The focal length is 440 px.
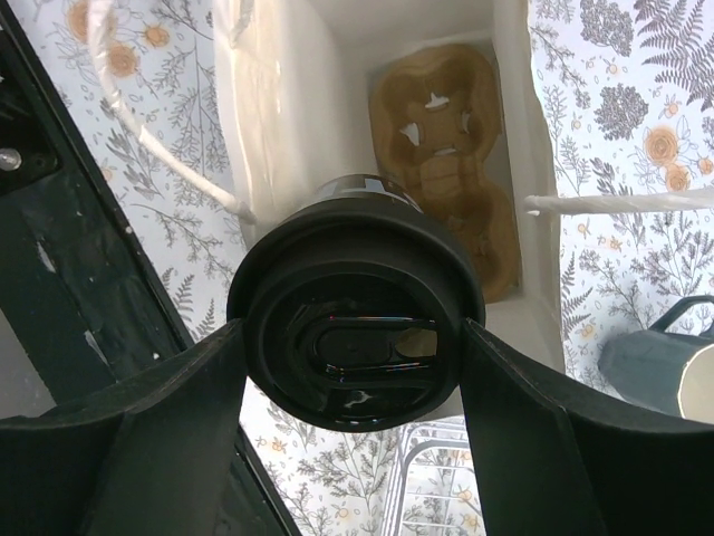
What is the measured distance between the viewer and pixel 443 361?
13.6 cm

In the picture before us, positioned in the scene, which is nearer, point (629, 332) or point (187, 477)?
point (187, 477)

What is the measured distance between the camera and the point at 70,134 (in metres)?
0.390

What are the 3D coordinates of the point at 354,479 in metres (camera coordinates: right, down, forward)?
(-0.003, 0.205, 0.434)

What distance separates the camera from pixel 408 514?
44.2cm

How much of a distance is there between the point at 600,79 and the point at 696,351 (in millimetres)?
285

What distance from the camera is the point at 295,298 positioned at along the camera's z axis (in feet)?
0.431

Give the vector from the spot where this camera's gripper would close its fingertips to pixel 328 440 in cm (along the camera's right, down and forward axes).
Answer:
(-2.7, 14.5, 28.0)

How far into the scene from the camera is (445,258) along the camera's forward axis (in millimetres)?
134

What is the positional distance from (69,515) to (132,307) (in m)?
0.381

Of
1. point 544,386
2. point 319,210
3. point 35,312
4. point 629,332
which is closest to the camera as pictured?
point 544,386

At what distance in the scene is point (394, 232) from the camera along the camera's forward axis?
133mm

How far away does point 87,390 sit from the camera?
398 mm

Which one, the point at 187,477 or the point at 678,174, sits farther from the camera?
the point at 678,174

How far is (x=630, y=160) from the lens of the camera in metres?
0.461

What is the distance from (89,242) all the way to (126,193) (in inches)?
2.19

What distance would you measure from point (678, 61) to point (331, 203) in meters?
0.524

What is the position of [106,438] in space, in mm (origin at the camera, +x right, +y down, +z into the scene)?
(-37, 24, 63)

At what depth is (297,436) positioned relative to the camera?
425 mm

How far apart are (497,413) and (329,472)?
0.369 meters

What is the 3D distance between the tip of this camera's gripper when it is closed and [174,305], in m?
0.308

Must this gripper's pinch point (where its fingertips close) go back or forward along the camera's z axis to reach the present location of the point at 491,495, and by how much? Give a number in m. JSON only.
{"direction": "back", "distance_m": 0.039}

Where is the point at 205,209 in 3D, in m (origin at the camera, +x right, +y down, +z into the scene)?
(-0.141, -0.059, 0.407)

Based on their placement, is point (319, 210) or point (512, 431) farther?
point (319, 210)

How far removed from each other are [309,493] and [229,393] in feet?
1.173

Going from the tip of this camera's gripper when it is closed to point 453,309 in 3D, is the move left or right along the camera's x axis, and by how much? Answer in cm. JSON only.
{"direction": "right", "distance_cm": 3.0}

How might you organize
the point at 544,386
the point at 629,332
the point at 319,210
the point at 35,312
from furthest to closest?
1. the point at 629,332
2. the point at 35,312
3. the point at 319,210
4. the point at 544,386
